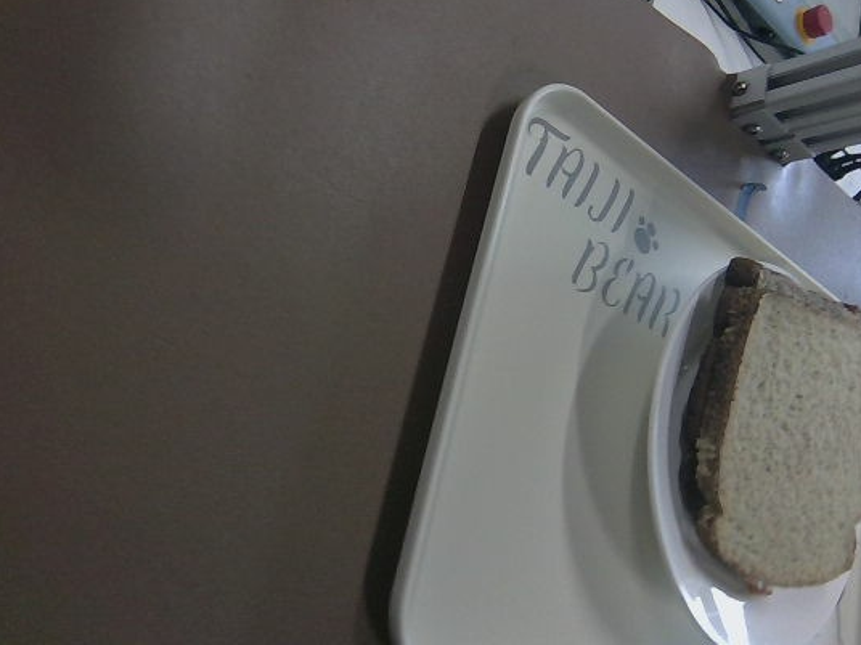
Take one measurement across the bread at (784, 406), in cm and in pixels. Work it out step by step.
True size ≈ 14.5 cm
Edge pixels: (761, 588), (800, 288)
Apparent size = √((800 − 761)² + (588 − 288)²) = 303 px
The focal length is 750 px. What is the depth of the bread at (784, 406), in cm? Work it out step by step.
Distance = focal length × true size / apparent size = 750 × 14.5 / 303 = 35.9 cm
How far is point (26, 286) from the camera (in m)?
0.213
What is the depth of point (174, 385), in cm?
23.6
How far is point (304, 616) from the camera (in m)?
0.254
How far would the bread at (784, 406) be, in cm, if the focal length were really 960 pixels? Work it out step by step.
Distance = focal length × true size / apparent size = 960 × 14.5 / 303 = 45.9 cm
